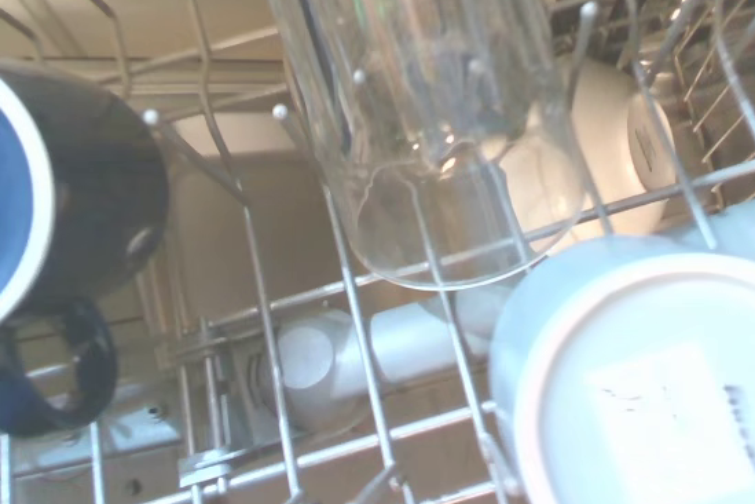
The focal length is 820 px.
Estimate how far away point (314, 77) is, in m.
0.235
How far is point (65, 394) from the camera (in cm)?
27.5
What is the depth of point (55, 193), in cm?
22.3
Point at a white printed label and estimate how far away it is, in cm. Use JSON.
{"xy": [667, 422], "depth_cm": 17.6}
